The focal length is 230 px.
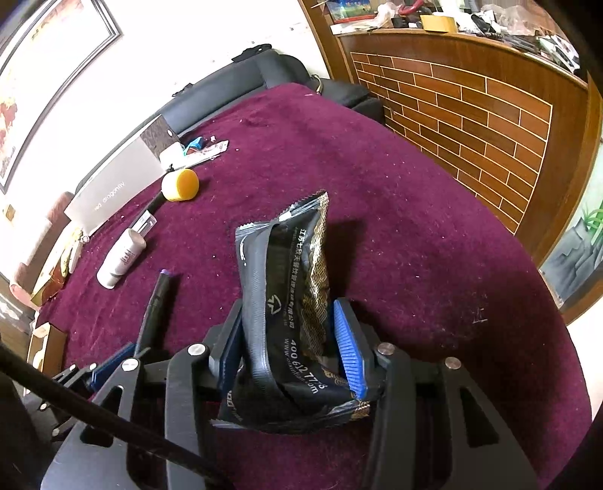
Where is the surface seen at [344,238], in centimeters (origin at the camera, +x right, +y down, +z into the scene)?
(3.5, -0.7, 14.7)

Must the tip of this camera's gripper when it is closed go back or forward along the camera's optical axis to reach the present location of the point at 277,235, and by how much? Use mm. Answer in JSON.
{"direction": "back", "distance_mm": 23}

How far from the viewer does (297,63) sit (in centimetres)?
107.8

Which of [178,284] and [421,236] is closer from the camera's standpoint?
[421,236]

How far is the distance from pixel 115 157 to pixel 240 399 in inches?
17.49

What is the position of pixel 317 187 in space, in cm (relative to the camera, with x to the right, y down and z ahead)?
(2.3, -5.0, 18.8)

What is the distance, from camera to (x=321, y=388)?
7.3cm

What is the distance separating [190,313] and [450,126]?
826 millimetres

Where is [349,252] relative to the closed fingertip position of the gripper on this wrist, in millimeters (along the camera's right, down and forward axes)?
(35, -34, 10)

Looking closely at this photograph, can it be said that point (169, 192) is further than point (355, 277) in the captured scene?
Yes

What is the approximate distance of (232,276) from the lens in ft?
0.55

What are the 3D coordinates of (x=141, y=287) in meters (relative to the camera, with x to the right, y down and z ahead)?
(-0.155, 0.040, 0.206)

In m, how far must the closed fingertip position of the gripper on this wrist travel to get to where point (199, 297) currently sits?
0.08

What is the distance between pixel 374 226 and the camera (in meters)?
0.14

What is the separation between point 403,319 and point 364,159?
13.7 cm

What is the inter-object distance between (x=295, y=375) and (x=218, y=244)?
142mm

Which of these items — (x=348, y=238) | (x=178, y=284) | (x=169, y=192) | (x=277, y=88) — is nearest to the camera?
(x=348, y=238)

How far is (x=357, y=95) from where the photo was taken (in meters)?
0.83

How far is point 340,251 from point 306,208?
1.57 inches

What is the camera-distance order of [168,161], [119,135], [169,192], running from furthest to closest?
1. [119,135]
2. [168,161]
3. [169,192]

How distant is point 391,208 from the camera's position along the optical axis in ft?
0.47

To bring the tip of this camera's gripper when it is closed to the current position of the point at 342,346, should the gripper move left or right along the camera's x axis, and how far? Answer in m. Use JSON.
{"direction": "right", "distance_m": 0.020}

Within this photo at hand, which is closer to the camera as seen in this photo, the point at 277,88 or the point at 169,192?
the point at 169,192

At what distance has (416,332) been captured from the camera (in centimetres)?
9.7

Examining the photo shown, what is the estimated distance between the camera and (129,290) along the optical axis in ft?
0.70

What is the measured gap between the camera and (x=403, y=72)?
0.56 meters

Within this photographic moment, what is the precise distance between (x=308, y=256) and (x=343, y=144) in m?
0.15
